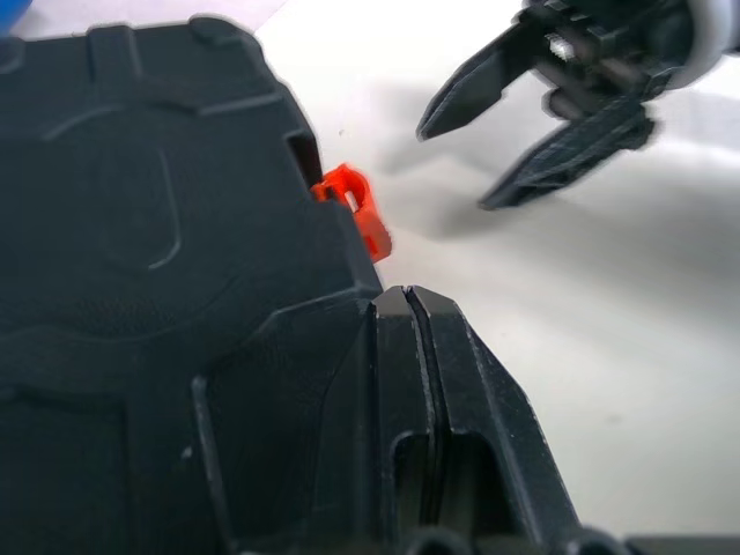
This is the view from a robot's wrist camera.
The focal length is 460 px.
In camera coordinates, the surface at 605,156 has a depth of 7.5 in.
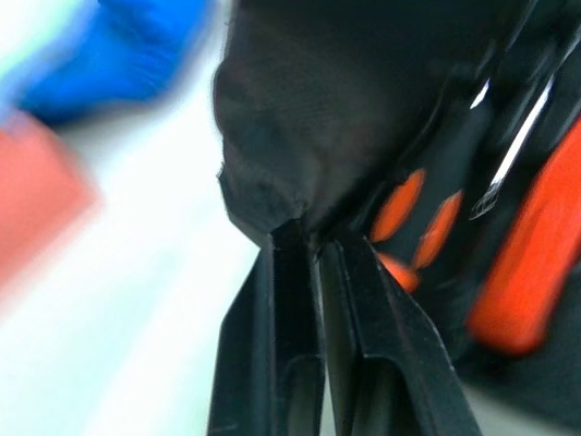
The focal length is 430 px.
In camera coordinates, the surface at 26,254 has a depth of 9.6 in.
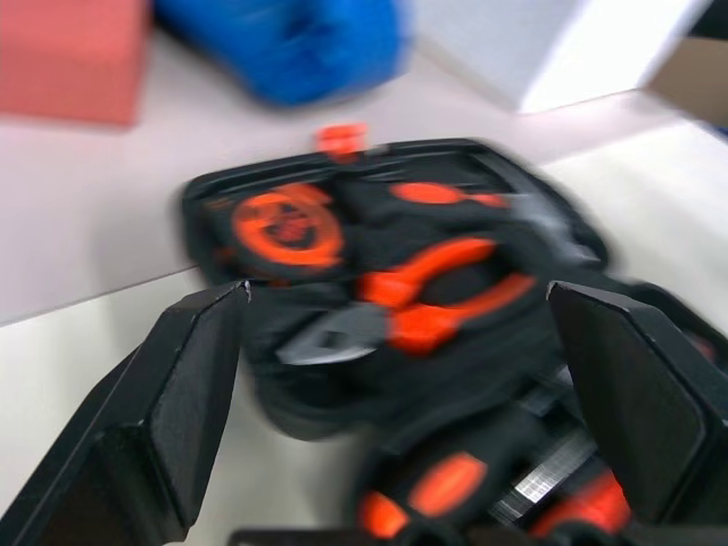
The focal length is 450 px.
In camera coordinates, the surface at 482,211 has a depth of 10.1 in.
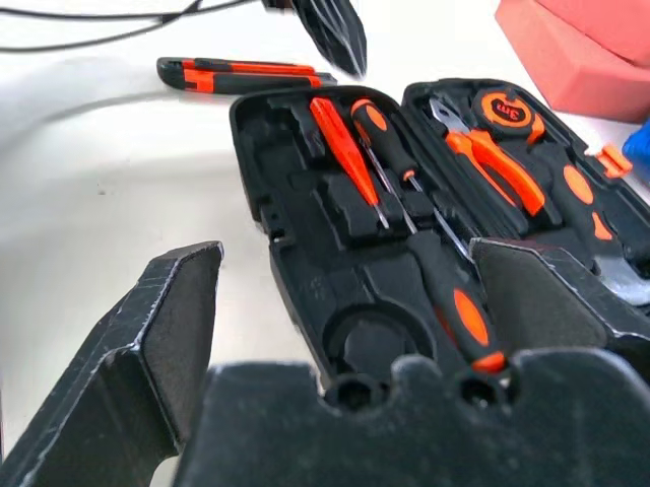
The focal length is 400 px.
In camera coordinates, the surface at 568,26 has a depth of 16.8 in.
